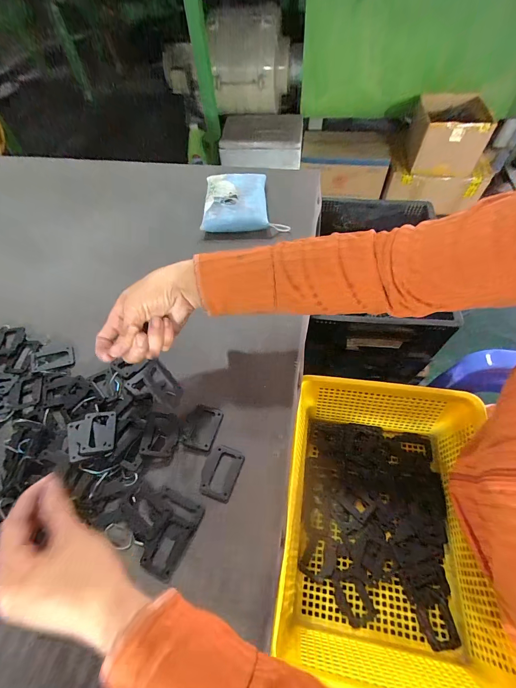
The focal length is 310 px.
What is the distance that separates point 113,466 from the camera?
333mm

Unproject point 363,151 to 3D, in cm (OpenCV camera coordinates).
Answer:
(57.9, -106.1, 167.9)

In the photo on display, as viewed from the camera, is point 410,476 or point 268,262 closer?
point 268,262

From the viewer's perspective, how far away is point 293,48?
161.3 cm

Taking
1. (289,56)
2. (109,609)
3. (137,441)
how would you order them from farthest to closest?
(289,56) → (137,441) → (109,609)

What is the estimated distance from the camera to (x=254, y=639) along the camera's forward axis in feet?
0.845

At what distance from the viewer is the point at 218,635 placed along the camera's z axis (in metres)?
0.211

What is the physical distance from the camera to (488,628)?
31.0 cm

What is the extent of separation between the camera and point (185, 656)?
0.193 meters

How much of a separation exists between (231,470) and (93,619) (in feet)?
0.531

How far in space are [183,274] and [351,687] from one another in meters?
0.395

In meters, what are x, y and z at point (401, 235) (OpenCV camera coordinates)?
(0.134, -0.101, 0.284)

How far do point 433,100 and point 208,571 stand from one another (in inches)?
89.95

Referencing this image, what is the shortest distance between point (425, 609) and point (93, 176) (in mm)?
923

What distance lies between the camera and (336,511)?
418mm

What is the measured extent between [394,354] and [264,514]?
1.382 ft

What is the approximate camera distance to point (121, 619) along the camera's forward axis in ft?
0.642

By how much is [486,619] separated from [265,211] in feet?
1.996

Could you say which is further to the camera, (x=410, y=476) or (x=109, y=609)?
(x=410, y=476)

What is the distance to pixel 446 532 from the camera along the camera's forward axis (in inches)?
15.28

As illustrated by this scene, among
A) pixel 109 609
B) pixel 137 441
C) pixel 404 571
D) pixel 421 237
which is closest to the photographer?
pixel 109 609

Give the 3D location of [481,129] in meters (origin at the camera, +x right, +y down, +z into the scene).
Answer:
(1.068, -1.025, 1.458)
